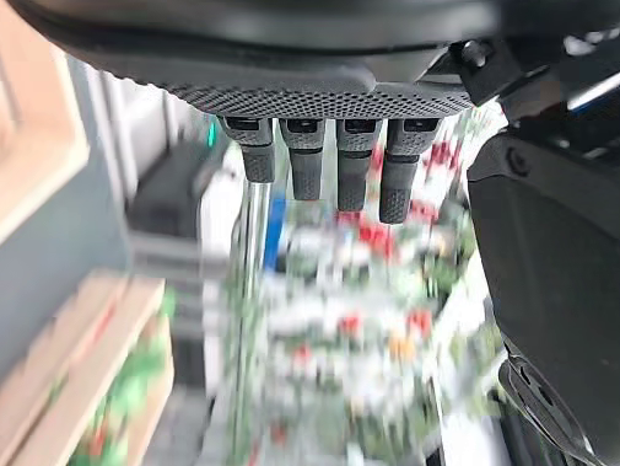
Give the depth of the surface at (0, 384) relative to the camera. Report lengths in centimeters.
Depth: 54.8 cm.
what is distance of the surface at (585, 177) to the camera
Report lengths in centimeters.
Close to 6.1 cm.
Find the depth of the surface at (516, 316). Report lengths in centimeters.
I'd say 9.4 cm.
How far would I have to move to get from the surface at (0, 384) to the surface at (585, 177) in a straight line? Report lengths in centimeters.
I'd say 72.0 cm.
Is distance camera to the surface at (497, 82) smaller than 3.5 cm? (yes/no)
No
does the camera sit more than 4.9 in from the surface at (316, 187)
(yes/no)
Yes
